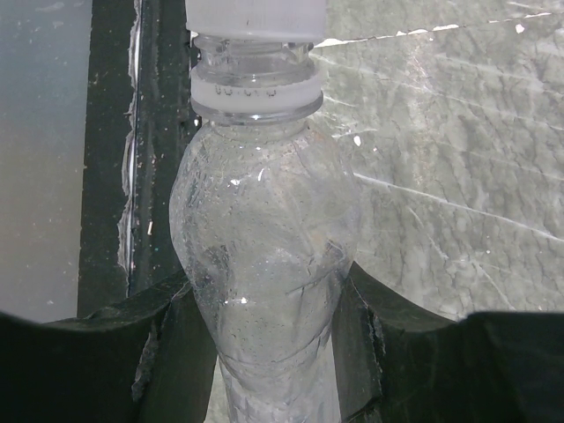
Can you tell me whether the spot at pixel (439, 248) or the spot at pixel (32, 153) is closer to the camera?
The spot at pixel (439, 248)

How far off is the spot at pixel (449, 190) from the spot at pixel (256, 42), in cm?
About 22.2 cm

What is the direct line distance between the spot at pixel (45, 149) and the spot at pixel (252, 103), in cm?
About 35.2 cm

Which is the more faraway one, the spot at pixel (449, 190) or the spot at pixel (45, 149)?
The spot at pixel (45, 149)

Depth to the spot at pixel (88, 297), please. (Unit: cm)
About 30.6 cm

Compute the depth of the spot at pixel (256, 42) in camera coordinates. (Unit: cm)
About 6.8 cm

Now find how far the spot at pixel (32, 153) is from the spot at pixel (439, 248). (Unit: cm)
About 38.4 cm

